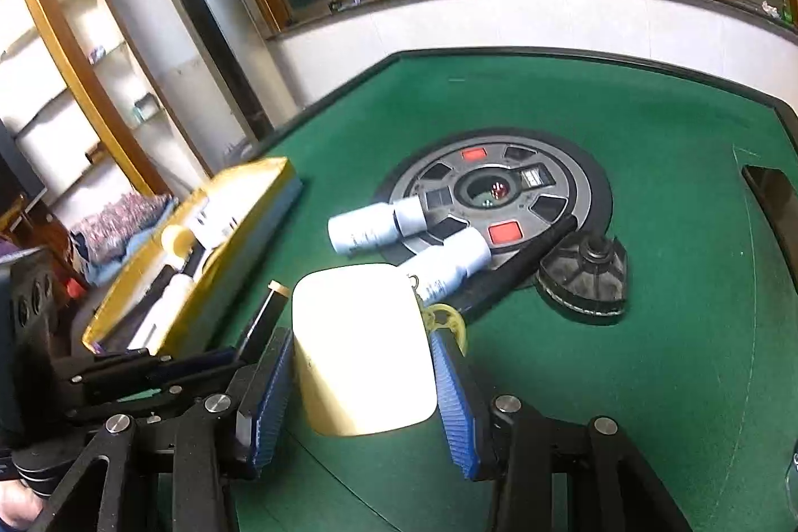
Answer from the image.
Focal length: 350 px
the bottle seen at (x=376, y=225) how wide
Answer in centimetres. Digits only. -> 3.3
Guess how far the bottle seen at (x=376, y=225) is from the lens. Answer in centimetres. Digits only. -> 26.9
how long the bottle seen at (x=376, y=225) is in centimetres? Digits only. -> 7.7
